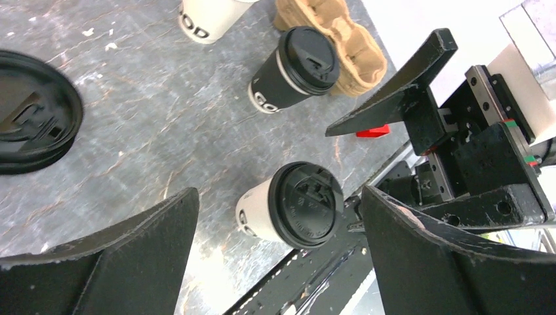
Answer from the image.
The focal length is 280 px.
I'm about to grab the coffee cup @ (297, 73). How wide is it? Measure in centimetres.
Approximately 8.0 cm

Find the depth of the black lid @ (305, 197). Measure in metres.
Approximately 0.278 m

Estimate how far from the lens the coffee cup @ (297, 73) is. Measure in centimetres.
Approximately 32.7 cm

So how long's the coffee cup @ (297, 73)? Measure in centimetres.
Approximately 12.5 cm

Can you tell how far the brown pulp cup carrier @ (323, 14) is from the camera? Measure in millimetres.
Approximately 487 mm

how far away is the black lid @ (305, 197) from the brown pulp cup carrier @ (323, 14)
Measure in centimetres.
Approximately 35.8 cm

